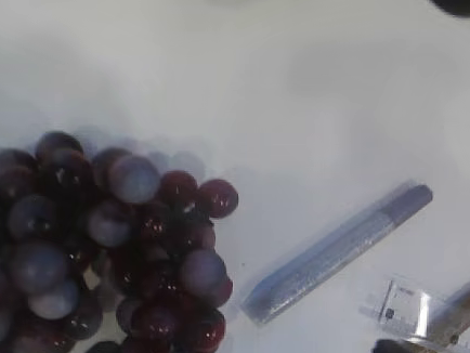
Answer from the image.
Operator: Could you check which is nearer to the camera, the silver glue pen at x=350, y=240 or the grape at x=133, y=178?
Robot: the grape
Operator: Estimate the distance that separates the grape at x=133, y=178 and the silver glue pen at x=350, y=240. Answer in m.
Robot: 0.143 m
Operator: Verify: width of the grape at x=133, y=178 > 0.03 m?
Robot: No.
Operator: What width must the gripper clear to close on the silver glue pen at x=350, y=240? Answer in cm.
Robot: It's about 1.9 cm across.
